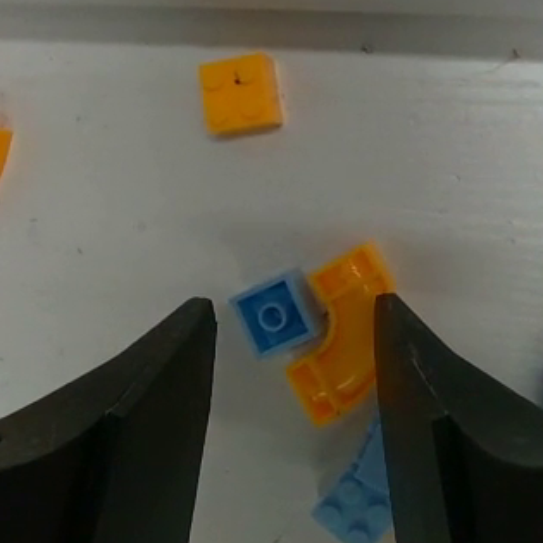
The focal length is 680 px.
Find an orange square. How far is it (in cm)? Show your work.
Location: (240, 92)
Edge pixels: (234, 58), (246, 133)
Apparent span = √((246 - 234)² + (133 - 58)²) = 76 px
Real span ≈ 1.7 cm
Distance = focal length · real span / apparent span = 680 · 1.7 / 76 = 15.2 cm
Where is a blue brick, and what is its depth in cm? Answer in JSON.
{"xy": [273, 318], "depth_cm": 16.0}
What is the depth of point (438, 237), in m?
0.156
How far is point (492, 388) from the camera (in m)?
0.092
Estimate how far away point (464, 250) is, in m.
0.155
